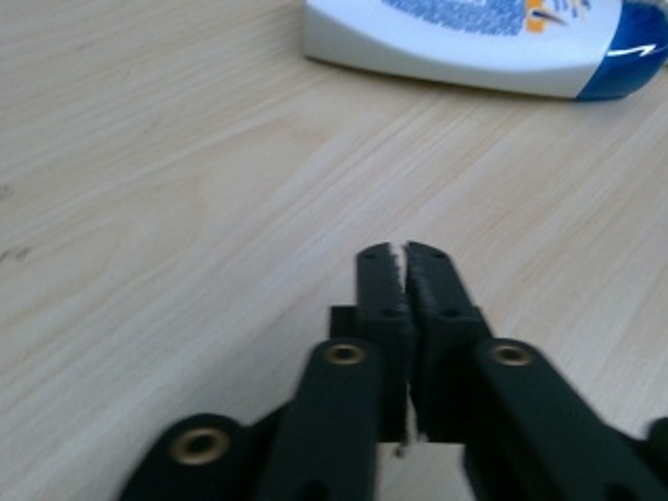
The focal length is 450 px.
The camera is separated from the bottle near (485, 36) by 18.9 centimetres.
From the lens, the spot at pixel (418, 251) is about 9.8 centimetres away.
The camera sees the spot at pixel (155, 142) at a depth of 17.9 centimetres.
